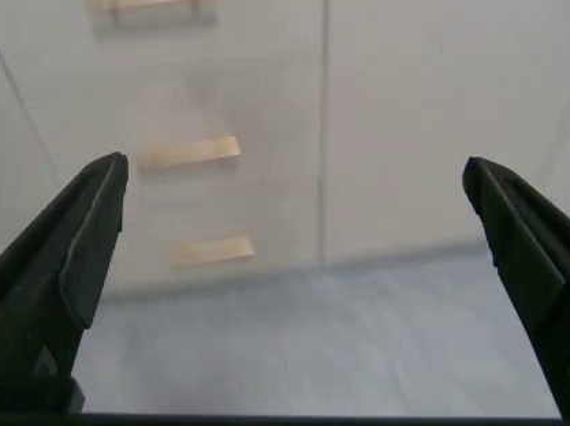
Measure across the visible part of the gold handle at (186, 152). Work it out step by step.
True size ≈ 14.9 cm
Edge pixels: (139, 159), (238, 146)
Apparent size = sqrt((238 - 139)^2 + (159 - 146)^2) = 100 px
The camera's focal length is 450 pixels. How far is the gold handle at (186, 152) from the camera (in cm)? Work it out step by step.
Distance from the camera = focal length * true size / apparent size = 450 * 14.9 / 100 = 67.0 cm
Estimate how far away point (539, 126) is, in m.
0.746
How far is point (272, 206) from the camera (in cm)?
77.6
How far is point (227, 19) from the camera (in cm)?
53.9
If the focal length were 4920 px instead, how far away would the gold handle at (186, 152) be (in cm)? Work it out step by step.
Distance from the camera = focal length * true size / apparent size = 4920 * 14.9 / 100 = 733.1 cm
